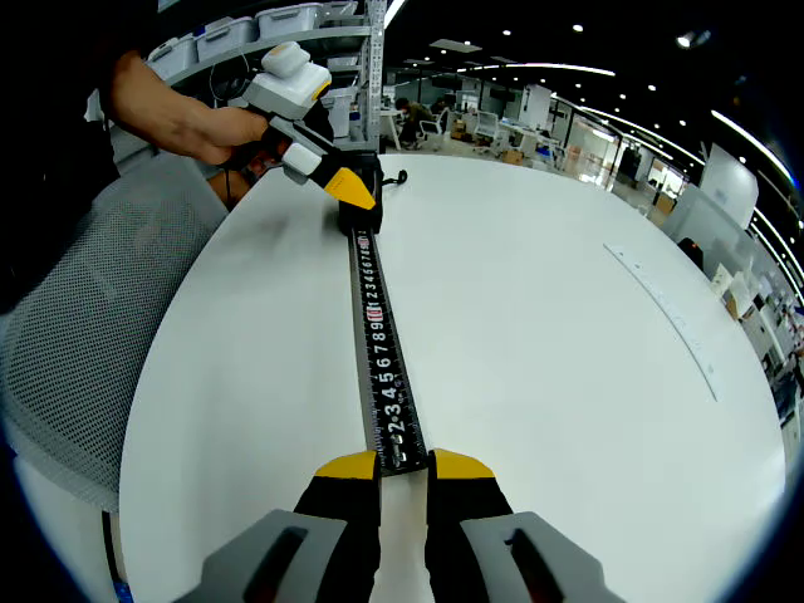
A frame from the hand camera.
Suppose the lens is sharp at the distance of the tape measure. Is the people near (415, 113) blurry from being in front of the focus or behind the focus?
behind the focus

If you rotated this photo by 180 degrees, would the people be the lower of the two, compared with the tape measure?
yes

If a lamp at the camera lit two equally pale objects, which would get more light, the people or the tape measure?
the tape measure

